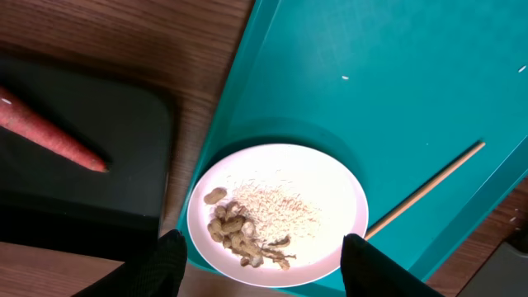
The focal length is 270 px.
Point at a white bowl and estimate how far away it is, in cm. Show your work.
Pixel: (327, 184)
Opposite edges: (187, 215), (367, 215)
Span in pixels = 367 − 187 = 180 px
Actual span ≈ 18.4 cm
Depth = focal length × actual span / span in pixels = 270 × 18.4 / 180 = 27.6 cm
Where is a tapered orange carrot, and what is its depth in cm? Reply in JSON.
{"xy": [21, 120], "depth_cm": 22.8}
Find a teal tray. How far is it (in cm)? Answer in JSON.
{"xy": [380, 82], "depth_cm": 23.6}
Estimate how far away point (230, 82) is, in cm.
23.1
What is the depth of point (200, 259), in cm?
31.0
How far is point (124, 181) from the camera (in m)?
0.278
